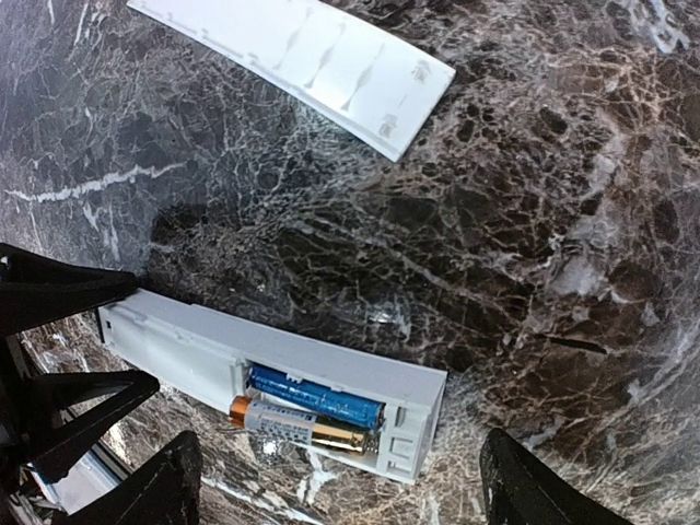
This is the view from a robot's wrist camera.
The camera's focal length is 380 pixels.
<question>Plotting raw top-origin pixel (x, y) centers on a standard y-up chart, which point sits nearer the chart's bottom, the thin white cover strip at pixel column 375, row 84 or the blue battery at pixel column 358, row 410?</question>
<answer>The thin white cover strip</answer>
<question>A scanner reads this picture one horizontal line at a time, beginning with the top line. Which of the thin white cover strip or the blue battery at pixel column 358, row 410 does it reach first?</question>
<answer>The thin white cover strip</answer>
